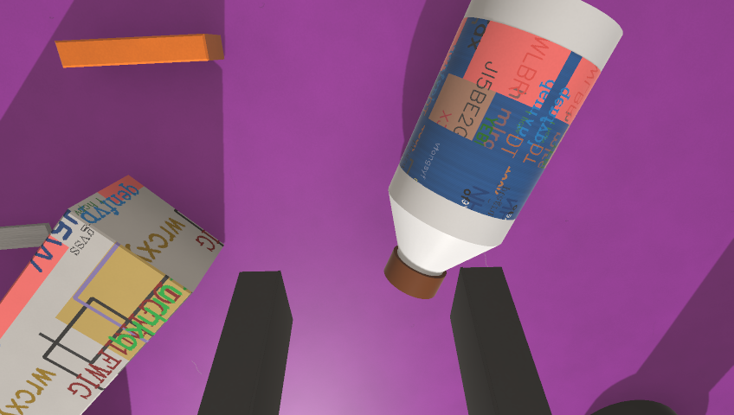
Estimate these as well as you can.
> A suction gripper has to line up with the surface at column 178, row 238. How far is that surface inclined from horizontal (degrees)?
90 deg.
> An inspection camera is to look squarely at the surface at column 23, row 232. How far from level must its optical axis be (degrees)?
90 deg.
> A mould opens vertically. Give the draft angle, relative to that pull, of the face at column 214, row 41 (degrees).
0 deg.
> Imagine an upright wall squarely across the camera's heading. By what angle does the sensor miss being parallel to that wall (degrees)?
68 deg.
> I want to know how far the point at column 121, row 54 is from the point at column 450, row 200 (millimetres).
154 mm.
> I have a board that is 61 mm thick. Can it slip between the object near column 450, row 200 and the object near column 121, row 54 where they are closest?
Yes.
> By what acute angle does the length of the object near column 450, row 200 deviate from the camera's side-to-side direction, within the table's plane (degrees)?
68 deg.
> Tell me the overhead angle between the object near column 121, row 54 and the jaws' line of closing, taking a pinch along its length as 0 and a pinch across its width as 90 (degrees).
1 deg.
